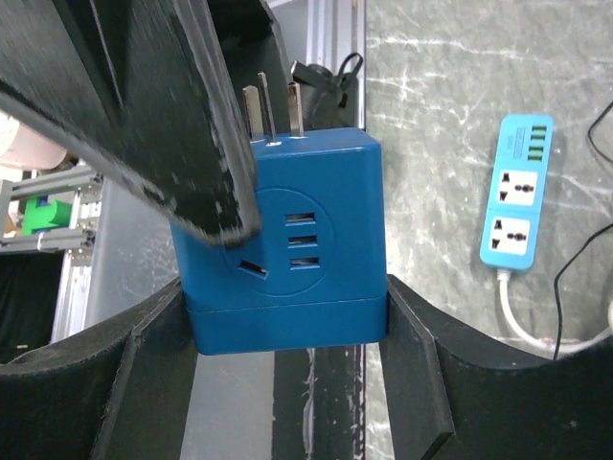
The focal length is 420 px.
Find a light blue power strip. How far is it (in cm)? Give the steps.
Pixel: (527, 129)
Opposite edges: (504, 268), (530, 115)
Span in the image = √((530 - 504)² + (268 - 115)²) = 155 px
Actual span ≈ 16.0 cm
Depth = focal length × actual span / span in the image = 420 × 16.0 / 155 = 43.4 cm
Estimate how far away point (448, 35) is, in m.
0.515
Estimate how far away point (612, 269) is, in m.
0.389
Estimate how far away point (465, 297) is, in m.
0.443
